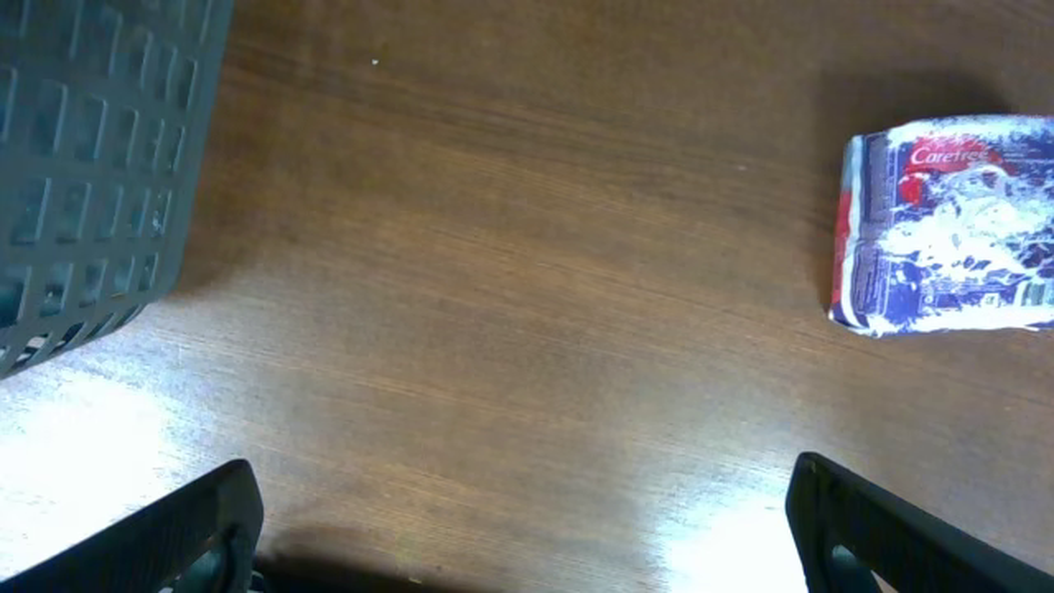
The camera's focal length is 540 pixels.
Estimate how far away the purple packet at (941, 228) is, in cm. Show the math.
Physical span ≈ 12.3 cm
Opposite edges: (941, 119), (941, 330)
Apparent span = 330 − 119 = 211 px
Distance = focal length × physical span / apparent span = 540 × 12.3 / 211 = 31.5 cm
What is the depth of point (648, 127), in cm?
35.0
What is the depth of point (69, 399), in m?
0.36
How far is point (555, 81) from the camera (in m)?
0.34
